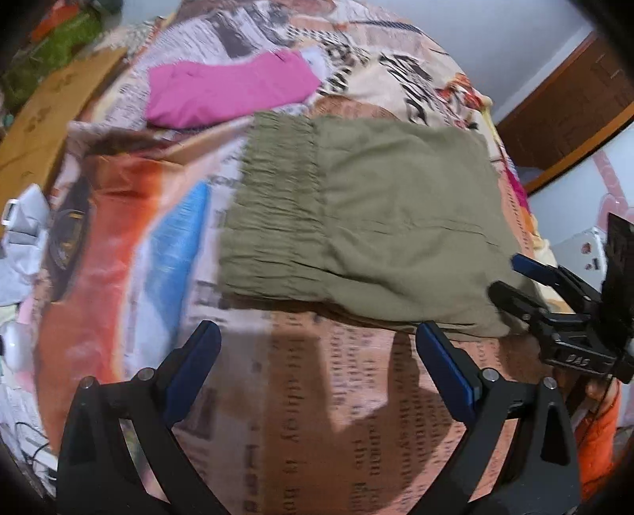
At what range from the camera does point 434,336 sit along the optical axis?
3.71 inches

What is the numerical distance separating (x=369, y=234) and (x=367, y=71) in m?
0.308

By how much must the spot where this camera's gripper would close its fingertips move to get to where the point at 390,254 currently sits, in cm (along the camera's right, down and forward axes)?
(4.0, -3.5, 0.1)

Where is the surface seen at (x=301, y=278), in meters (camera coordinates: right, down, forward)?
(-0.008, 0.011, 0.121)

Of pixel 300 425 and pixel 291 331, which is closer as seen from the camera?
pixel 300 425

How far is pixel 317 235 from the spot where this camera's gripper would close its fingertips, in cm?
4.6

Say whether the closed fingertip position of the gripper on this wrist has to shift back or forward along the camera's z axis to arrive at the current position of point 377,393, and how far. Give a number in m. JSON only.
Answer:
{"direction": "back", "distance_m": 0.024}

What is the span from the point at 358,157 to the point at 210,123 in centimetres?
20.4

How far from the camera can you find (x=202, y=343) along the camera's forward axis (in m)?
0.088

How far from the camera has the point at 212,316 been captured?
130 millimetres

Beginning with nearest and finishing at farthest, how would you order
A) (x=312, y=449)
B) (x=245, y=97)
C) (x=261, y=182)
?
1. (x=312, y=449)
2. (x=261, y=182)
3. (x=245, y=97)

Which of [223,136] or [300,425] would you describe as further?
[223,136]

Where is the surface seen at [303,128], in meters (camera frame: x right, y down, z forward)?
(-0.012, -0.104, 0.180)

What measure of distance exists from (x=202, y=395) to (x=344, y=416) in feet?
0.244

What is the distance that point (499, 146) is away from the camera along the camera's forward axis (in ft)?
1.307

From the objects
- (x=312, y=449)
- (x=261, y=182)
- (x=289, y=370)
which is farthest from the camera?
(x=261, y=182)

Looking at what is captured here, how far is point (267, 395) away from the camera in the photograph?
0.337ft

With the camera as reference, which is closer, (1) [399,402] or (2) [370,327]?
(1) [399,402]

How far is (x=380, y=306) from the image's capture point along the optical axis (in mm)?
122

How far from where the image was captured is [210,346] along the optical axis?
0.094 metres

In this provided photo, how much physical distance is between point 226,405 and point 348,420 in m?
0.061

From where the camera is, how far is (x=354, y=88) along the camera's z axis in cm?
25.9

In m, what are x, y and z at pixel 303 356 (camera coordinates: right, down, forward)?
(-0.007, 0.051, 0.115)

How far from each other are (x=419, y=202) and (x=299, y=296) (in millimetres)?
105

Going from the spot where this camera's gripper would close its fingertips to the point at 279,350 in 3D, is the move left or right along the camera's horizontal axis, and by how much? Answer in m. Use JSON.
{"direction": "left", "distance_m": 0.019}

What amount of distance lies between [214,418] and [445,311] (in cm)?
14.1

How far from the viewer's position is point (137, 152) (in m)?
0.185
